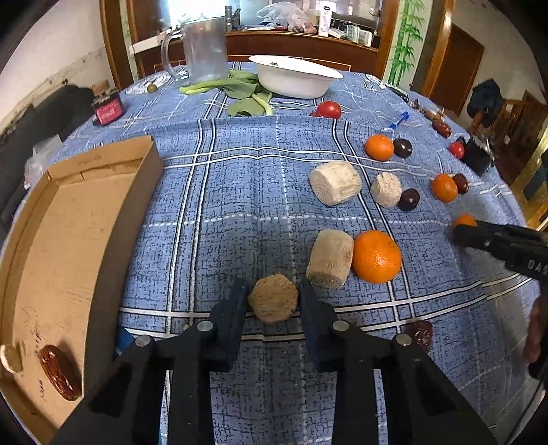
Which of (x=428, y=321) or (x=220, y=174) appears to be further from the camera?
(x=220, y=174)

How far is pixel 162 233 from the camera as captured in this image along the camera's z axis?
0.481ft

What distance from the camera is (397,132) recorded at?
228mm

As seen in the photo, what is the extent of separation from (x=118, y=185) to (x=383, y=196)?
25.8cm

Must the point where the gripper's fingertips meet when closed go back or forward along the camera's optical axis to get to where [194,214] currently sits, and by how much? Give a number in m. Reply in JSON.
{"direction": "forward", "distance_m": 0.026}

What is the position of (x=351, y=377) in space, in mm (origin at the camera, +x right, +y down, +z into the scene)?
(24, 46, 50)

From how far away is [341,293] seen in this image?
0.128 m

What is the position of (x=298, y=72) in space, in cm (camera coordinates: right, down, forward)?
(3.4, -21.1, 22.3)

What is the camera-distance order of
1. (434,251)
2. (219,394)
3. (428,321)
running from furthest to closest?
(434,251) > (428,321) > (219,394)

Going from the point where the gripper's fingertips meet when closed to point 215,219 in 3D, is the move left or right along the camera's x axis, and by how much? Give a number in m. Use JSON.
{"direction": "left", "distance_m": 0.043}

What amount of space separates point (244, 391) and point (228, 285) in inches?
2.66

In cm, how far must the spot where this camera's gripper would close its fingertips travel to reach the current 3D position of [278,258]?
1.9

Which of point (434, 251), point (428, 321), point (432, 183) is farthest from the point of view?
point (432, 183)

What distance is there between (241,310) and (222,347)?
2.5 cm

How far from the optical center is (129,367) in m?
0.049

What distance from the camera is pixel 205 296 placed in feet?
0.402

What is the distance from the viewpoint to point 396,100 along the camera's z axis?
33.6cm

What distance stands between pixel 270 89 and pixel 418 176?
24.4cm

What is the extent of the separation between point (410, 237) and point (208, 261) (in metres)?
0.163

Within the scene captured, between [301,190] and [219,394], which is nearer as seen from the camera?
[219,394]

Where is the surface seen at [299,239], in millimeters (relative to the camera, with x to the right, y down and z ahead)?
(19, 6, 148)

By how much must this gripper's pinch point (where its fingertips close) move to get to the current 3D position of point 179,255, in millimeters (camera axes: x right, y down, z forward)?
(-66, -17, 7)

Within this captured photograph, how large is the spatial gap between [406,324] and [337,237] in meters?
0.083

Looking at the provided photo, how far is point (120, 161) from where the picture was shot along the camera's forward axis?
166mm

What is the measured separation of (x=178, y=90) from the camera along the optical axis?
0.316 m

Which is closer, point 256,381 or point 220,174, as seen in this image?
point 256,381

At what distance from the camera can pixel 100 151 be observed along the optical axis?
154mm
